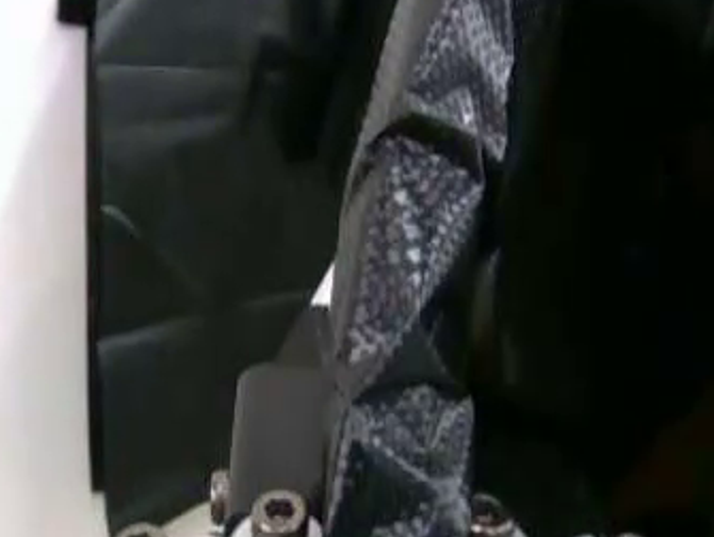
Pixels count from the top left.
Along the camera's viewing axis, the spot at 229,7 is 42 cm out.
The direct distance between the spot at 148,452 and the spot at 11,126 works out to 18 cm.
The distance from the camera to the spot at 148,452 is 44 cm.
